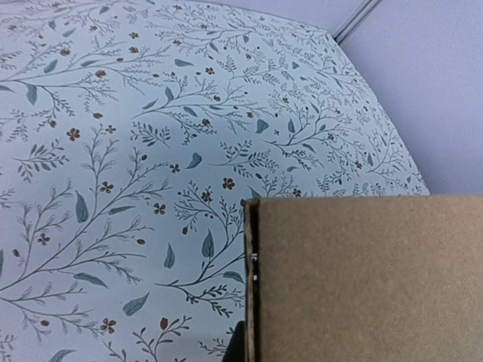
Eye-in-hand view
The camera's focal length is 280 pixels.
To push the leaf-and-flower patterned cloth seen at (152,114) aside, should the gripper travel along the right or left part of the frame?
=> left
If the plain brown thin cardboard box seen at (376,292) had to be moved to sit on the centre marker, should it go right or left?
=> left
